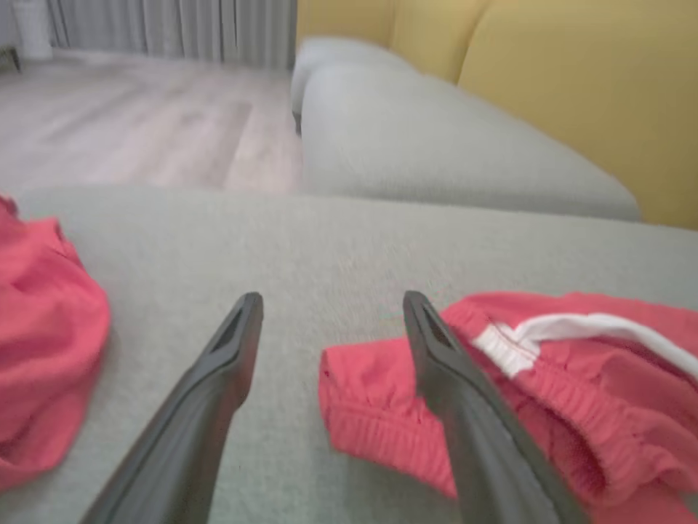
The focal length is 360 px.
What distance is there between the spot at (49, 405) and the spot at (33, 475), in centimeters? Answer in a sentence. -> The spot at (33, 475) lies at a distance from the spot at (49, 405) of about 2.8 centimeters.
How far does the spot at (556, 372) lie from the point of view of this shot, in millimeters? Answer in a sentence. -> The camera is separated from the spot at (556, 372) by 129 millimeters.
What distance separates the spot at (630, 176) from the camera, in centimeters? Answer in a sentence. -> In camera coordinates, the spot at (630, 176) has a depth of 71.5 centimeters.
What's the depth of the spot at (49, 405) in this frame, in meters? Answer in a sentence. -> In this image, the depth of the spot at (49, 405) is roughly 0.138 meters.
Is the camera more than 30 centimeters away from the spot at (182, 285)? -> no
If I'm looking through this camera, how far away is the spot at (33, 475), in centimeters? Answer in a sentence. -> The spot at (33, 475) is at a depth of 12.0 centimeters.
